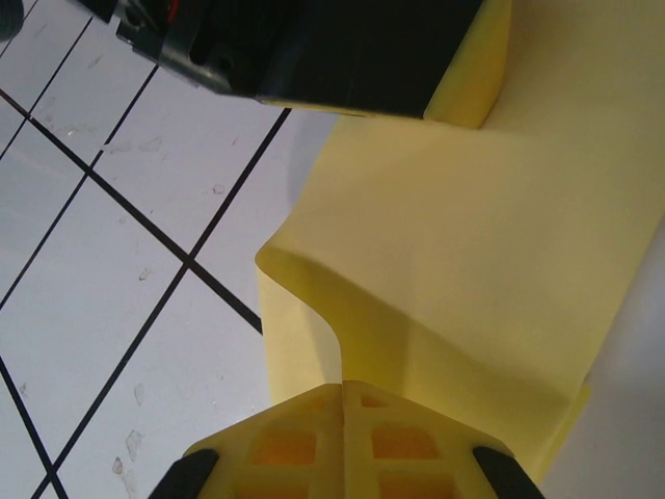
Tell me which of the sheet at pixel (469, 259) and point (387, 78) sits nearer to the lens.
Point (387, 78)
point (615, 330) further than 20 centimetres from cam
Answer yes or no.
No
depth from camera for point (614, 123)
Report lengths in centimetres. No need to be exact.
11 centimetres
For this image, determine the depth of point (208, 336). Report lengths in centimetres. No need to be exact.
15 centimetres
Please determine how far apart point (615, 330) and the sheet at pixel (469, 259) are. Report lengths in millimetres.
37 millimetres
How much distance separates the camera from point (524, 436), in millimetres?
96 millimetres
